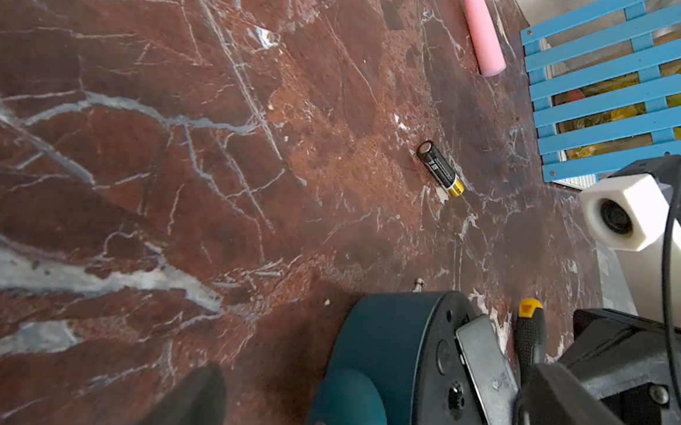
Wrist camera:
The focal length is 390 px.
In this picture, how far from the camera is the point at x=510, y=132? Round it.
About 44 cm.
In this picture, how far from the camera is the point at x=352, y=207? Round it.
About 22 cm.
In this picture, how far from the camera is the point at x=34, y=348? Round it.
About 12 cm.
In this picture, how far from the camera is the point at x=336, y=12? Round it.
About 23 cm.
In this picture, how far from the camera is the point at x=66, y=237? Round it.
About 13 cm.
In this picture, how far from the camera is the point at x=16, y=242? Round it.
About 12 cm.
